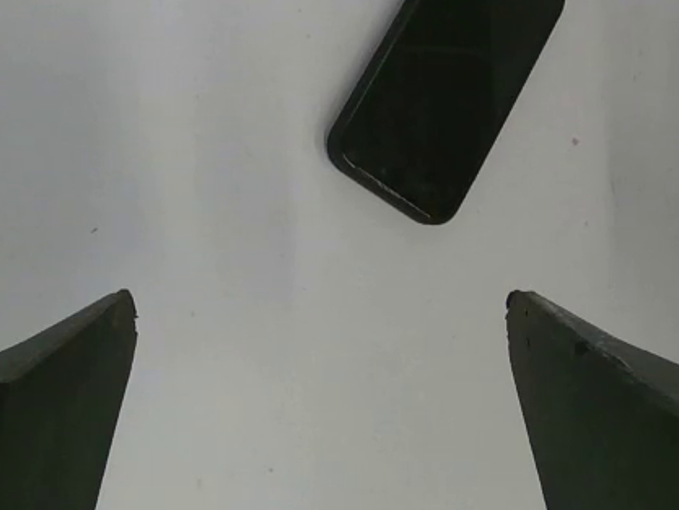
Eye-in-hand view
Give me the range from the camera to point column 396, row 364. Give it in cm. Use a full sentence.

In camera coordinates, point column 396, row 364 has a depth of 32.2 centimeters.

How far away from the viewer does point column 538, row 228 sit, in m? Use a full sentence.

Relative to the camera, point column 538, row 228 sits at a depth of 0.349 meters.

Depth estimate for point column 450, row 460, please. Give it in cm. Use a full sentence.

Along the camera's viewing axis, point column 450, row 460 is 33.8 centimeters out.

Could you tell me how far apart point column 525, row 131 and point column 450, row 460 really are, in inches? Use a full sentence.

The Euclidean distance from point column 525, row 131 to point column 450, row 460 measures 7.1 inches.

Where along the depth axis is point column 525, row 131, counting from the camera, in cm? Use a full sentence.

Relative to the camera, point column 525, row 131 sits at a depth of 34.2 centimeters.

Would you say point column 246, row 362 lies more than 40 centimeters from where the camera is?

No

